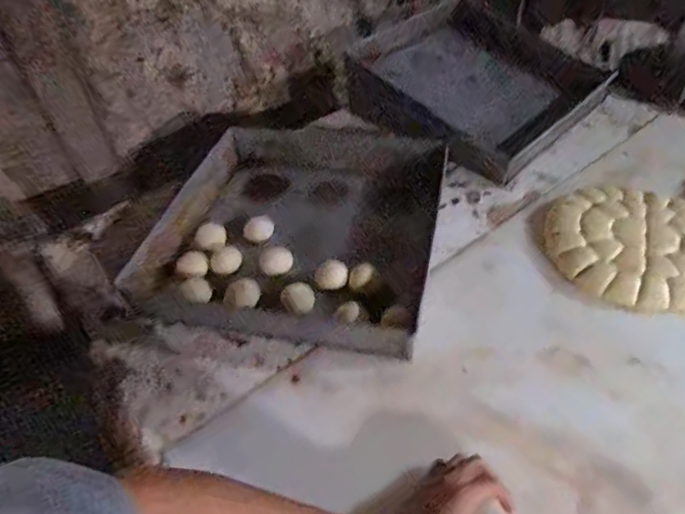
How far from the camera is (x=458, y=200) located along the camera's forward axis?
80.5 centimetres

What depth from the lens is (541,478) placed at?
0.509m

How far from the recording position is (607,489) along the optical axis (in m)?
0.485

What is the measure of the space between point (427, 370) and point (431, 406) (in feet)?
0.144

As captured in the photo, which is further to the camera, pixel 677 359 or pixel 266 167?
pixel 266 167

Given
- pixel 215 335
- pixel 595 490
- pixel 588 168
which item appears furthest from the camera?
pixel 588 168

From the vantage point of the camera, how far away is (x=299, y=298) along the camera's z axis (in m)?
0.676

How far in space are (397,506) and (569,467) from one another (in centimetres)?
19.7

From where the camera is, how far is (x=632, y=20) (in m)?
1.078

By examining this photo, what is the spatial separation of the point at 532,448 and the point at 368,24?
826 millimetres

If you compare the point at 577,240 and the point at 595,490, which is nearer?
the point at 595,490

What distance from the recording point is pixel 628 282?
0.650 meters

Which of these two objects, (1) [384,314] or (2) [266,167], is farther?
(2) [266,167]

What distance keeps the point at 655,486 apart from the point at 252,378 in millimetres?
465

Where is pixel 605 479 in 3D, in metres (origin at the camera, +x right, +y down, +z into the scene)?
(0.275, 0.232, 0.491)

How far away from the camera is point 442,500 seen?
1.489 ft

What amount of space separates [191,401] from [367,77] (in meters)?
0.712

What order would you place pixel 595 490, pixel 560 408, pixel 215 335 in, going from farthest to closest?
pixel 215 335, pixel 560 408, pixel 595 490

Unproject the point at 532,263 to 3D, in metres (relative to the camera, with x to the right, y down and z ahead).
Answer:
(0.282, 0.011, 0.701)

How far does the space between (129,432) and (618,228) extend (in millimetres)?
724

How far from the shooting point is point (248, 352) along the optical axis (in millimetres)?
650

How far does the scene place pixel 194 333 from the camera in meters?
0.672

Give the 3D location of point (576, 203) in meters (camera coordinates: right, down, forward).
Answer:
(0.379, -0.087, 0.764)
